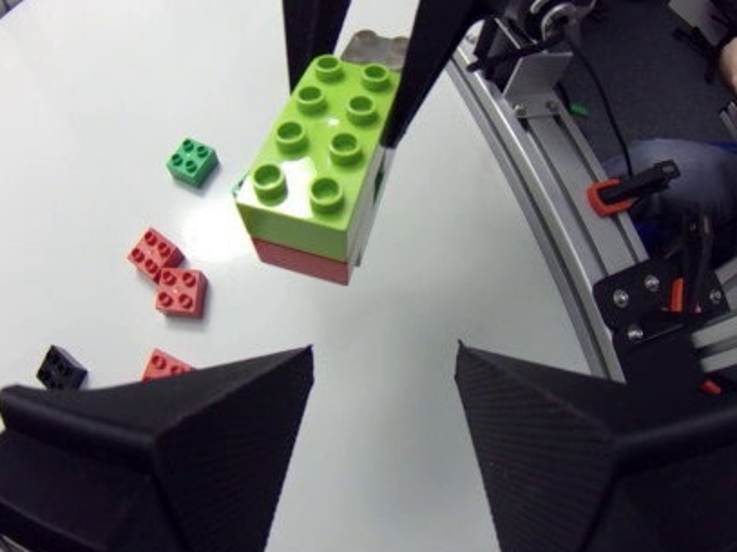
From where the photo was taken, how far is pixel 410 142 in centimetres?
34.9

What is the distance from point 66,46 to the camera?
0.37 meters

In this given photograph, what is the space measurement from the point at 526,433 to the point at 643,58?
230.5 centimetres

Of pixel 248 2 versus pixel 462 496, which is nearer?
pixel 462 496

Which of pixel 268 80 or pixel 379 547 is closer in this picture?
pixel 379 547

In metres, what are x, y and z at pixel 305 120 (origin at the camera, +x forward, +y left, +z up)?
(0.113, 0.019, 0.045)

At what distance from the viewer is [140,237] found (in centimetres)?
29.7

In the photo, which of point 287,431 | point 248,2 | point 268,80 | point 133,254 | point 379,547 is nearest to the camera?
point 287,431

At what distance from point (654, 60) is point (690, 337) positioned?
2.20m

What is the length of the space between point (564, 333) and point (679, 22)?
10.199 ft

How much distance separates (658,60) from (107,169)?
7.901 feet

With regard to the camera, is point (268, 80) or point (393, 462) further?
point (268, 80)

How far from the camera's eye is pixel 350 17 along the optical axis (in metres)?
0.41

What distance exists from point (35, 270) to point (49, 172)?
0.341 ft

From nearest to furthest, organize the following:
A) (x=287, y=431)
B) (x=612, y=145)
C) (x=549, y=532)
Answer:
(x=549, y=532) < (x=287, y=431) < (x=612, y=145)

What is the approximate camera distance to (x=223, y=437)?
0.07 metres

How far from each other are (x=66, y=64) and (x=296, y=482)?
1.731 feet

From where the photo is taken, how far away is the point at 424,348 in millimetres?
289

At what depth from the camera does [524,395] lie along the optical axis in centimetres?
8.1

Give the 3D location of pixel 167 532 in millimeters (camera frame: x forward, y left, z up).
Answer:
(50, 32, -41)

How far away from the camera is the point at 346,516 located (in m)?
0.24

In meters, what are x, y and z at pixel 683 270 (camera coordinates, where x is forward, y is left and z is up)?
(0.268, -0.260, 0.000)

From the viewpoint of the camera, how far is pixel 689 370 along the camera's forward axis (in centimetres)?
20.4
